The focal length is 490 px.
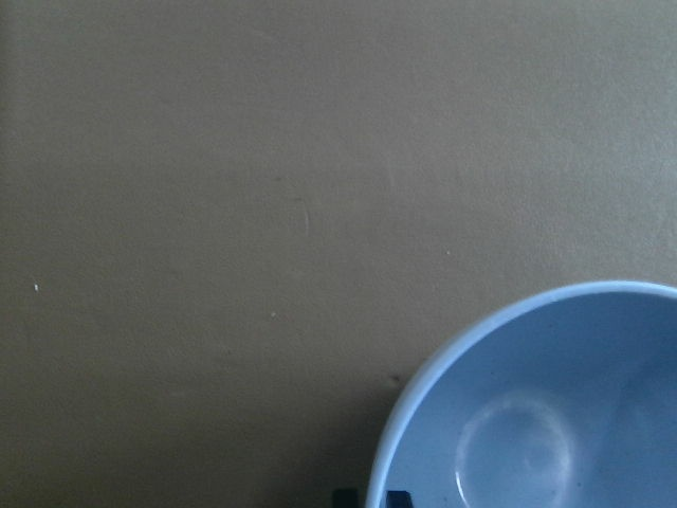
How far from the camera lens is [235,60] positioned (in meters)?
0.182

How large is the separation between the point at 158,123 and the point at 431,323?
12.4 centimetres

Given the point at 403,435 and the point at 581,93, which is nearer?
the point at 403,435

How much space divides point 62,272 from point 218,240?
0.183ft

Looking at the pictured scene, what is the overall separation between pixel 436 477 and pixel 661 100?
16.7 cm

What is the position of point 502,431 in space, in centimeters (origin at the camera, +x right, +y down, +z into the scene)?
(5.9, 6.2, 17.6)

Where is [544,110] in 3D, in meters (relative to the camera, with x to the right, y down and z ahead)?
(0.078, -0.056, 0.188)

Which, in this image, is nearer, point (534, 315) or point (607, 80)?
point (534, 315)

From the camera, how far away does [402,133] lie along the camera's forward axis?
0.184 meters

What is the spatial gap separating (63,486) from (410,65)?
19.7 cm

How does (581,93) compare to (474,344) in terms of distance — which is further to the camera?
(581,93)

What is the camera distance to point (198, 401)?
0.577 ft

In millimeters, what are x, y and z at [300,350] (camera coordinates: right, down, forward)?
(-14, 34, 179)

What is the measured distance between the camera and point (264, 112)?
18.2 cm

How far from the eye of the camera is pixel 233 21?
182 millimetres

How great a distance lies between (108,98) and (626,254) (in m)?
0.202

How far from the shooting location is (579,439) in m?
0.177

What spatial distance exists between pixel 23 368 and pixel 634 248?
228 mm

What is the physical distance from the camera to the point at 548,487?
177mm

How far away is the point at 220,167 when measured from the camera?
0.590 feet

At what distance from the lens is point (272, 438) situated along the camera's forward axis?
17.7cm
